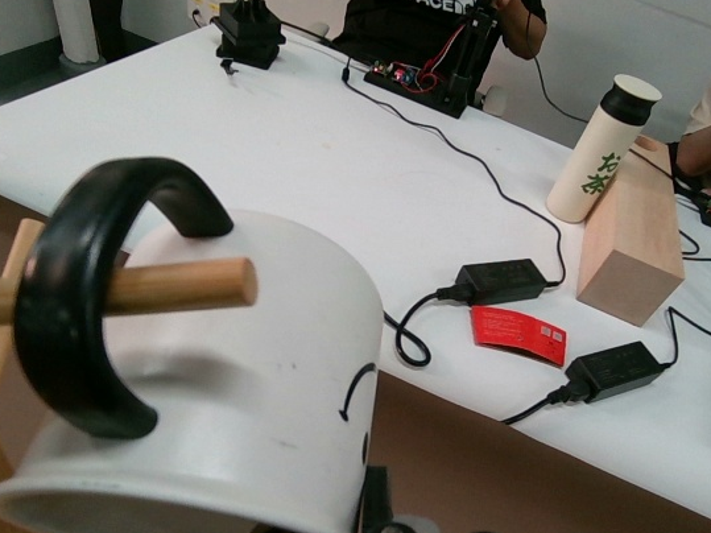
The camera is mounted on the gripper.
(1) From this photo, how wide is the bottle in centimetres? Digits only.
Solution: 6.1
